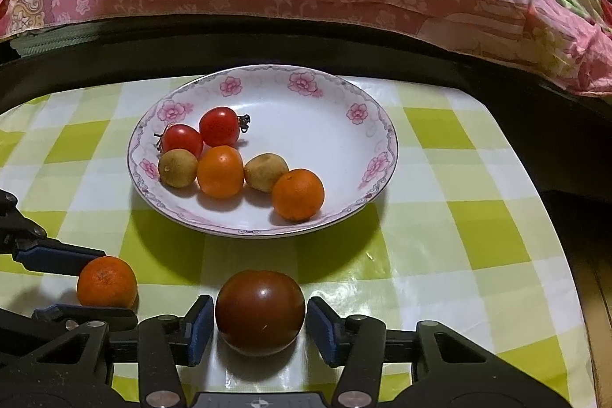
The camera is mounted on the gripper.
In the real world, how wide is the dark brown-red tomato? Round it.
0.04 m
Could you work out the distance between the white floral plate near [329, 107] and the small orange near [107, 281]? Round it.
0.21 m
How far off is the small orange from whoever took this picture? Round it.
0.15 m
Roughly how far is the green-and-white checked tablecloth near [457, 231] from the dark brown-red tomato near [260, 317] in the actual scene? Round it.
0.15 m
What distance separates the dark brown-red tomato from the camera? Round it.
0.12 m
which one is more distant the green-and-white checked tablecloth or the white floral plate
the white floral plate
